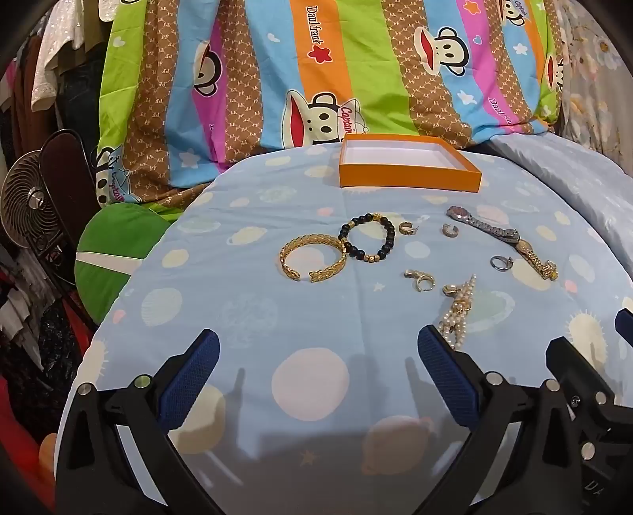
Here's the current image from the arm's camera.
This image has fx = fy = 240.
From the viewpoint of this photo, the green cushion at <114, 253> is 37.2 cm away.
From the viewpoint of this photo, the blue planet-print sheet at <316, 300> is 18.3 cm away.
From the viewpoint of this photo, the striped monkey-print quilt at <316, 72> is 50.0 cm away.
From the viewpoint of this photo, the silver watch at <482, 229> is 22.3 cm away.
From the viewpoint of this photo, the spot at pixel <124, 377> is 13.3 cm away.
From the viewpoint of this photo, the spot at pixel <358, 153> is 43.3 cm away.
